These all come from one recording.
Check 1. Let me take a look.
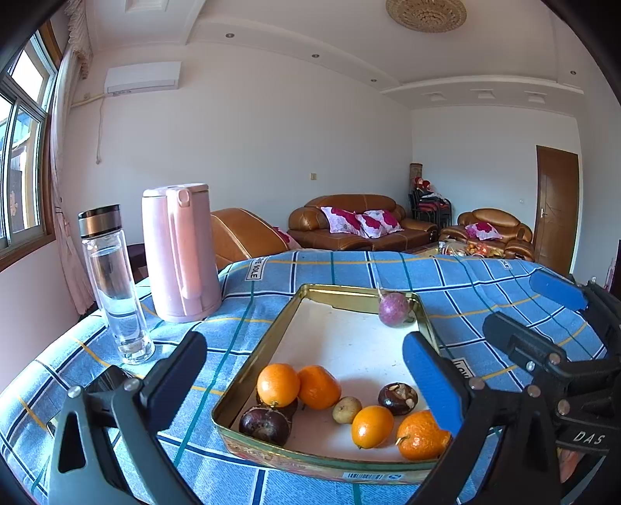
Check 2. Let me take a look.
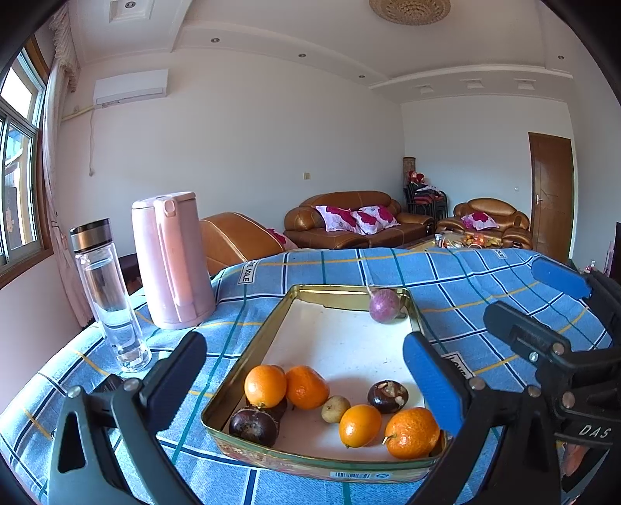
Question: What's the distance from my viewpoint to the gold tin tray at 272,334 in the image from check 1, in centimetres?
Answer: Around 28 centimetres.

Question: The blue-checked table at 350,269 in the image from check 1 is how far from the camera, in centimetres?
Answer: 47 centimetres from the camera.

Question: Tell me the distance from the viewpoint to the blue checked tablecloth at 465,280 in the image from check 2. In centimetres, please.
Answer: Close to 41 centimetres.

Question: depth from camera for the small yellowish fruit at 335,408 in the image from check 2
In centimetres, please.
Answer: Close to 18 centimetres.

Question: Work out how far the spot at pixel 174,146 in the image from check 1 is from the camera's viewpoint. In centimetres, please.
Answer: Maybe 186 centimetres.

